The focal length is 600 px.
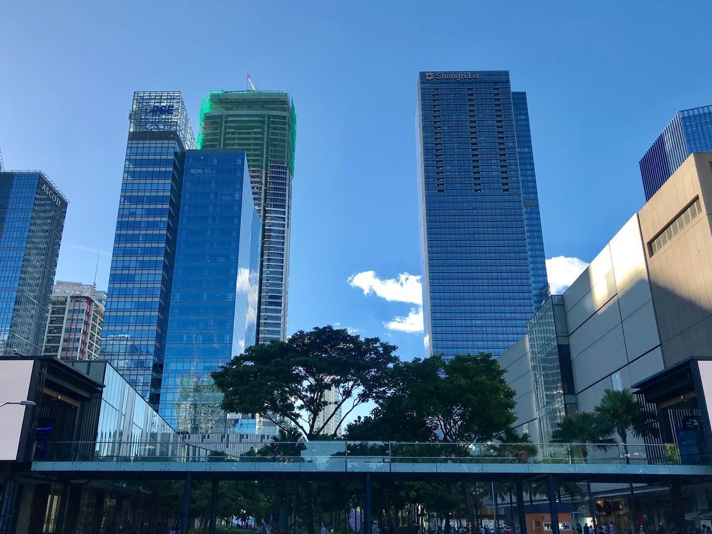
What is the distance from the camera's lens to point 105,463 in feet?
103

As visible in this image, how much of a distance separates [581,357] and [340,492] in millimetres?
42523

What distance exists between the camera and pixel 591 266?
222 ft

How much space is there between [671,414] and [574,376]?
3550 centimetres

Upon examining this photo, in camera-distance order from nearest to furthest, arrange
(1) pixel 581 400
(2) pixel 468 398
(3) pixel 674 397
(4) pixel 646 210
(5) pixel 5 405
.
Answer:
(5) pixel 5 405
(3) pixel 674 397
(2) pixel 468 398
(4) pixel 646 210
(1) pixel 581 400

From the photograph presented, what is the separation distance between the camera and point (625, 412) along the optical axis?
126 feet

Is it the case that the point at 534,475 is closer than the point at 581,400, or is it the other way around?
the point at 534,475

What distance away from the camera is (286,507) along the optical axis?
56.5 metres

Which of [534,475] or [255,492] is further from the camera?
[255,492]

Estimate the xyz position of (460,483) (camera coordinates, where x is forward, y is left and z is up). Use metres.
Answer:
(54.37, -9.45, -19.65)

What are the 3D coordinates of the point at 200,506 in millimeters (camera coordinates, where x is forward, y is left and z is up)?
(55313, 14467, -22338)

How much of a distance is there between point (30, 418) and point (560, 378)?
59.8 metres

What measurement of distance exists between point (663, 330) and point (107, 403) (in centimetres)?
4418

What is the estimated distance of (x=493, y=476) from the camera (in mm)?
34326

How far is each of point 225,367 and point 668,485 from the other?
32.6m

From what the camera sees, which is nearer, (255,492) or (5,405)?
(5,405)

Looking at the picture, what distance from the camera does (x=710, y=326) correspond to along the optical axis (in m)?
43.3

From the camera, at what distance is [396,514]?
1847 inches

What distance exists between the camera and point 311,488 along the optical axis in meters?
39.8

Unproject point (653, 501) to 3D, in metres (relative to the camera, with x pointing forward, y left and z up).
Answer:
(52.07, -25.57, -20.19)

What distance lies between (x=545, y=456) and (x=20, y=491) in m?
30.3

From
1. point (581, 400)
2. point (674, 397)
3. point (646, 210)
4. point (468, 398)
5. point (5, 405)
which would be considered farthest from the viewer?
point (581, 400)

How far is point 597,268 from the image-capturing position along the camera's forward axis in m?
65.6
